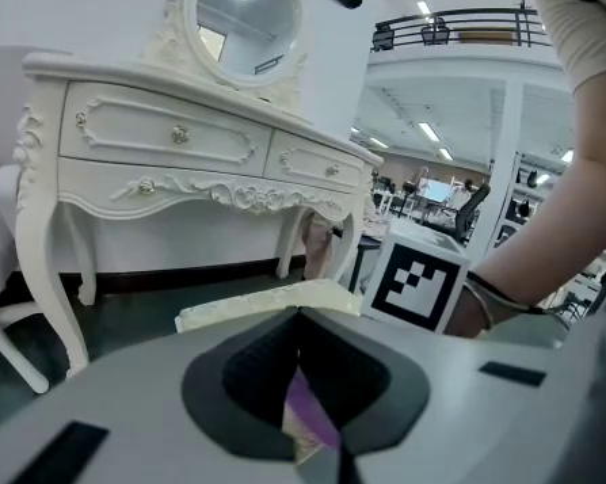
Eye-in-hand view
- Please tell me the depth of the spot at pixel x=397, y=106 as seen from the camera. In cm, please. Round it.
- Looking through the camera, the spot at pixel x=397, y=106 is about 360 cm away.
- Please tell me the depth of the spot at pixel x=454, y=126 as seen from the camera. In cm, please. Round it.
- Looking through the camera, the spot at pixel x=454, y=126 is about 354 cm away.
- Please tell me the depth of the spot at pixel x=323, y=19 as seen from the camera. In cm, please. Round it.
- Looking through the camera, the spot at pixel x=323, y=19 is about 65 cm away.
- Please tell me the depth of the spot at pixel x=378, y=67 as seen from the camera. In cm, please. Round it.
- Looking through the camera, the spot at pixel x=378, y=67 is about 244 cm away.
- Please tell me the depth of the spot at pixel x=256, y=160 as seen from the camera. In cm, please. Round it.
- Looking through the camera, the spot at pixel x=256, y=160 is about 43 cm away.
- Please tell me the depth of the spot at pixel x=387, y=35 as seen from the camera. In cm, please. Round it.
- Looking through the camera, the spot at pixel x=387, y=35 is about 233 cm away.
